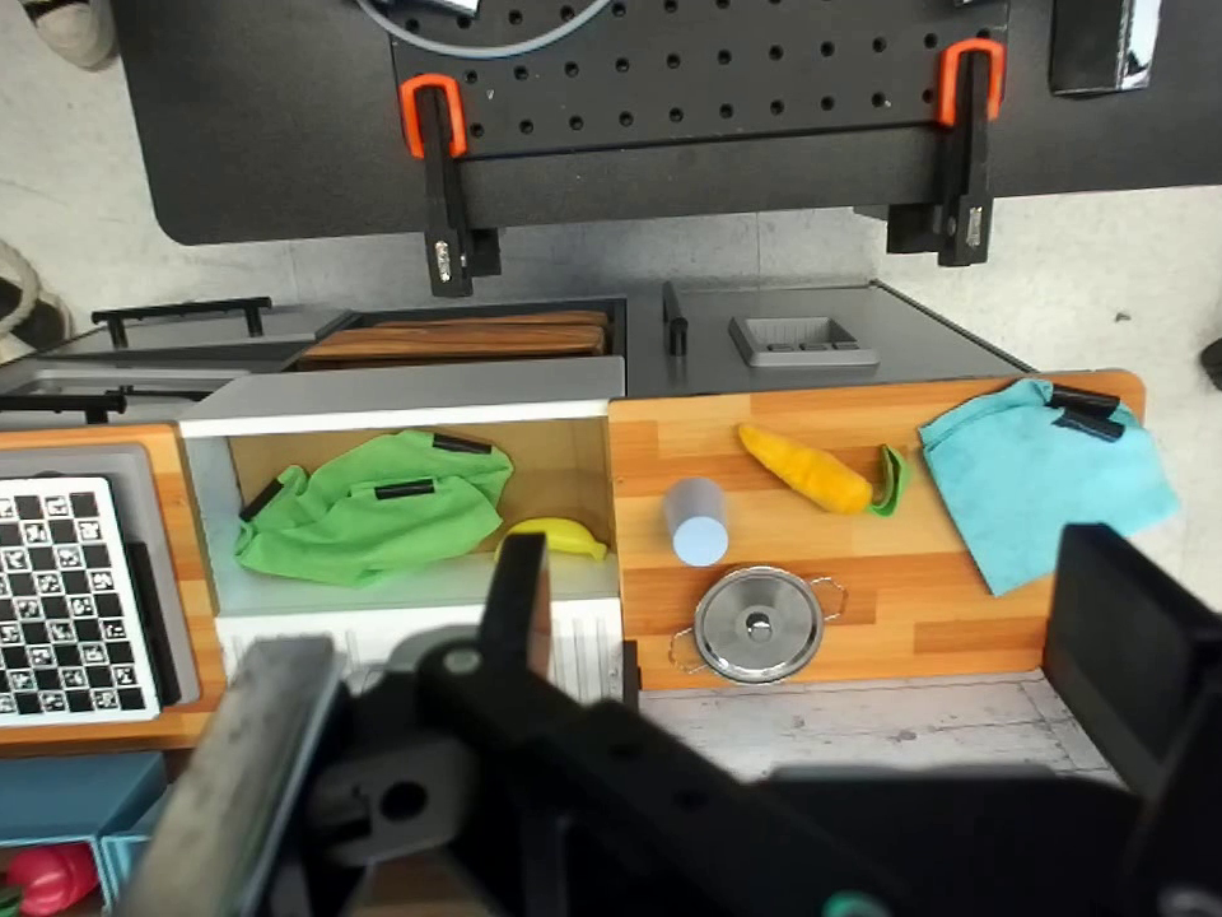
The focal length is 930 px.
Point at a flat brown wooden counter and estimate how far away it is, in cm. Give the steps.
Location: (915, 611)
Edges: (822, 388), (840, 679)
Span in the image = √((840 − 822)² + (679 − 388)²) = 292 px
Actual span ≈ 23.7 cm
Distance = focal length × actual span ÷ span in the image = 930 × 23.7 ÷ 292 = 75.5 cm
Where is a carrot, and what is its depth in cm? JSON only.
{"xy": [812, 473], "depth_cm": 68.3}
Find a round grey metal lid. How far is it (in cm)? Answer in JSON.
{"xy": [758, 624], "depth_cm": 73.0}
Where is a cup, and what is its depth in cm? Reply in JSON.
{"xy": [698, 516], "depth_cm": 66.3}
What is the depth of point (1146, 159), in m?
0.499
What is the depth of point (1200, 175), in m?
0.500
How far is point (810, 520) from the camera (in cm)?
72.3
